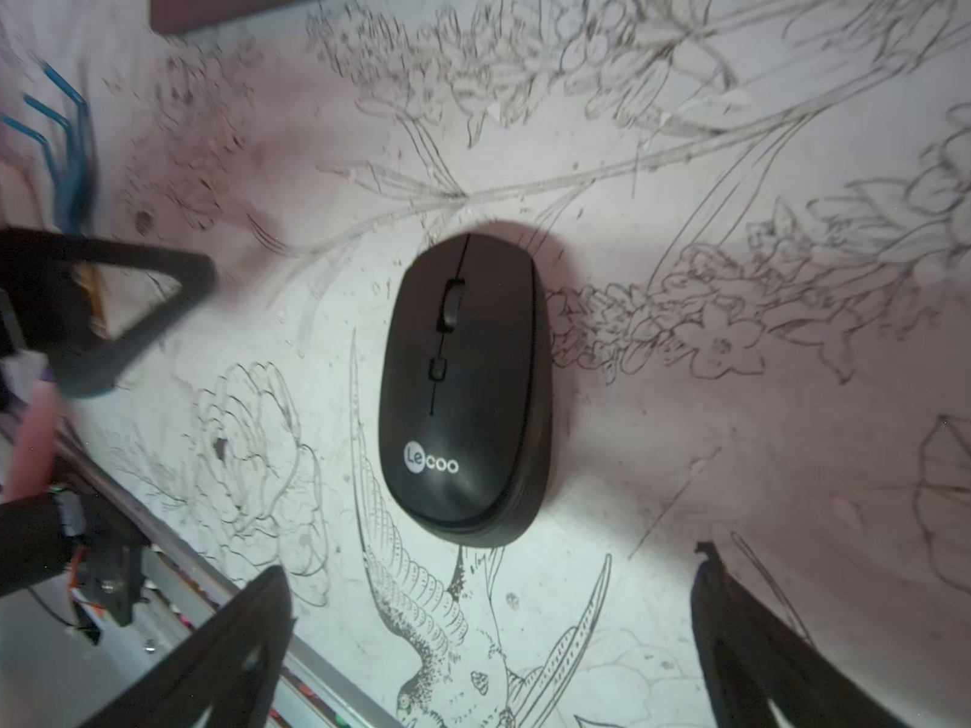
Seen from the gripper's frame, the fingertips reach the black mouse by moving 0.008 metres left, 0.019 metres up and 0.040 metres forward.
